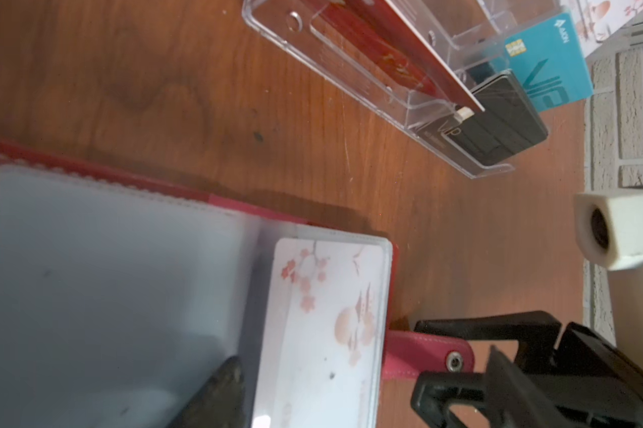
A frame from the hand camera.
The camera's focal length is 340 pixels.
Prompt: Is the red VIP card at pixel (363, 14)'s center x pixel coordinate greater than the teal VIP card at pixel (545, 58)'s?
Response: No

Prompt: If I poke the right side of the teal VIP card at pixel (545, 58), as seen in the image, does it move closer to the red VIP card at pixel (363, 14)?
Response: Yes

